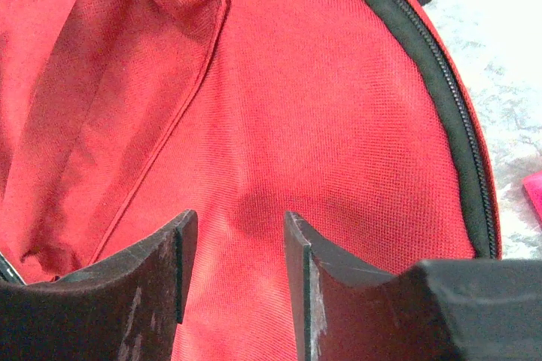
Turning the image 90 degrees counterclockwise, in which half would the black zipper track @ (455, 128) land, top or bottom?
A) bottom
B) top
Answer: B
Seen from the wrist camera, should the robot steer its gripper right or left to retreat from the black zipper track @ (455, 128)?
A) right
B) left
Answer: B
